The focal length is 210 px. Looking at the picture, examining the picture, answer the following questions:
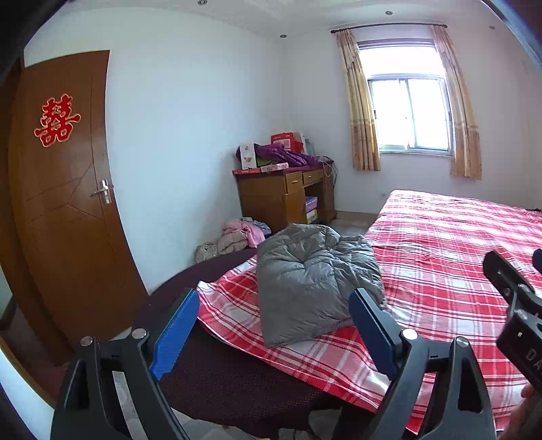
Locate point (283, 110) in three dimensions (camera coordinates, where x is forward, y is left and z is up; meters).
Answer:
(2.431, -0.136, 1.628)

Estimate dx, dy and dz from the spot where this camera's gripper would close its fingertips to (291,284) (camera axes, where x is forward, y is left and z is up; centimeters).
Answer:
(23.6, -3.4, -5.7)

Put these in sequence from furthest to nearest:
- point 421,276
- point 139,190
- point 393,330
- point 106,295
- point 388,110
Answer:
1. point 388,110
2. point 139,190
3. point 106,295
4. point 421,276
5. point 393,330

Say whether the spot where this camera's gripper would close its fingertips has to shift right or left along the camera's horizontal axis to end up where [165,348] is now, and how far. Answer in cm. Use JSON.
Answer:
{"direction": "left", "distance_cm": 4.3}

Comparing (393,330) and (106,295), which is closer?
(393,330)

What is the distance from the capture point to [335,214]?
8.778ft

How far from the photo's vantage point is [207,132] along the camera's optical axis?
1646 mm

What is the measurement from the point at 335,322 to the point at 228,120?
2021mm

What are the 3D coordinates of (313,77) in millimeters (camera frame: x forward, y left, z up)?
(2166, -536, 2074)

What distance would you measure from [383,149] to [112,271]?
2.86 m

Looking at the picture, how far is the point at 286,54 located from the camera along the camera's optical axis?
7.224 feet

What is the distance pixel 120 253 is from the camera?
3.579 feet

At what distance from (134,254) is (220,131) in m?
1.31

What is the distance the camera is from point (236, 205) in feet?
6.82

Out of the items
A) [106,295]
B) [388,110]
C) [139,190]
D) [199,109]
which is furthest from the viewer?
[388,110]

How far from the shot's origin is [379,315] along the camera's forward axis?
0.08 m

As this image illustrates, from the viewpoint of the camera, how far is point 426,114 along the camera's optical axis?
1.61m

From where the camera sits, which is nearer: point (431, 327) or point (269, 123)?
point (431, 327)

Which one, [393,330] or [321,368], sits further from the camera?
[321,368]

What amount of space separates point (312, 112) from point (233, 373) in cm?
284.6

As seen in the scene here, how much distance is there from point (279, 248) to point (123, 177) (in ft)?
4.26

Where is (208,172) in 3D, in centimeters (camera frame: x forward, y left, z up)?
(174.9, 57.1, 54.6)

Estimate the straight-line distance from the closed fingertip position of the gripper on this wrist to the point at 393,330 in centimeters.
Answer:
7.9

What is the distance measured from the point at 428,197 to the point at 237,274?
4.628 feet

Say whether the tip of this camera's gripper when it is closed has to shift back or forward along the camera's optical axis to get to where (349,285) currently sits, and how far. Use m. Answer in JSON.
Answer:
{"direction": "forward", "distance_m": 0.187}

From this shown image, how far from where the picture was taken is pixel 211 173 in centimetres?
177.1

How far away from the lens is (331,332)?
0.33 meters
